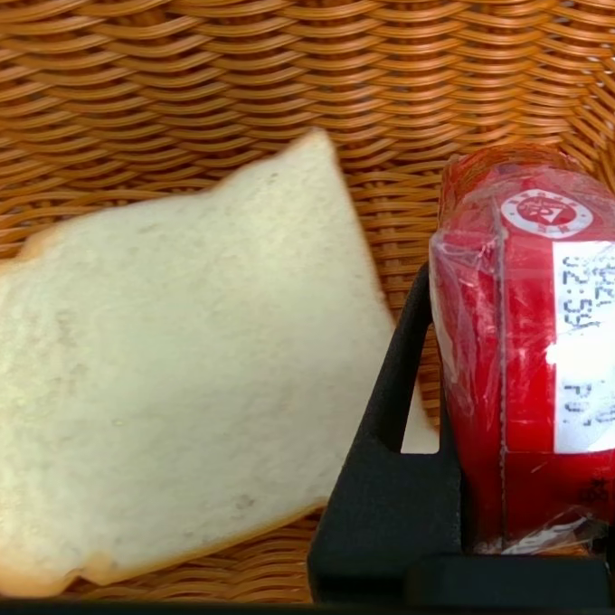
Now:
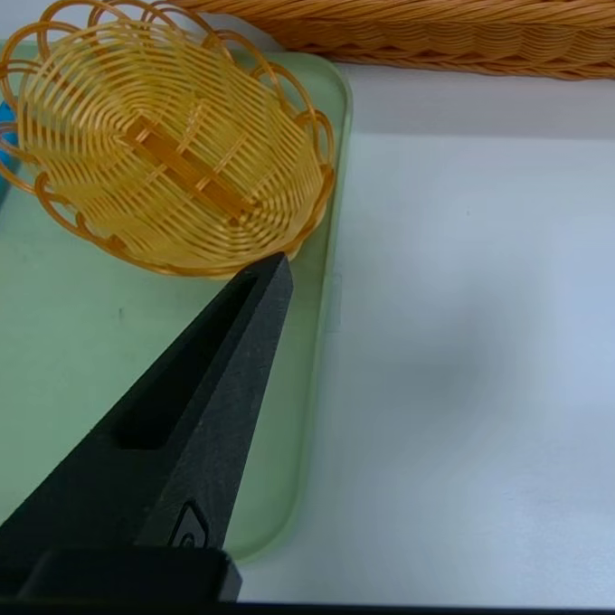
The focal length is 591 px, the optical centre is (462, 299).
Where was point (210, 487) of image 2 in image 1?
on the gripper
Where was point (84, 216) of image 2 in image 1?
out of view
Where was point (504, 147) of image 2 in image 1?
out of view
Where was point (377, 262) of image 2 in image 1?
out of view
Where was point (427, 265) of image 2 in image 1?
out of view
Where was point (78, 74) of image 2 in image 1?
out of view
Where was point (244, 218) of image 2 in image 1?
out of view
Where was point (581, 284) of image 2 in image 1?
out of view
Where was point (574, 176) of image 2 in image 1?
out of view
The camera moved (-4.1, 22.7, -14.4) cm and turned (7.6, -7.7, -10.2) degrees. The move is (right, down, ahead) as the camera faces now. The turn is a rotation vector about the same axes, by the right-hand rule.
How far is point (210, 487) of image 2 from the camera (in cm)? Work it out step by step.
Match in image 1: it moves with the camera, so can't triangulate
Depth by eye: about 8.7 cm
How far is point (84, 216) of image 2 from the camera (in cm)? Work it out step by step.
Match in image 1: out of view, so can't triangulate
Depth by eye: about 26.5 cm
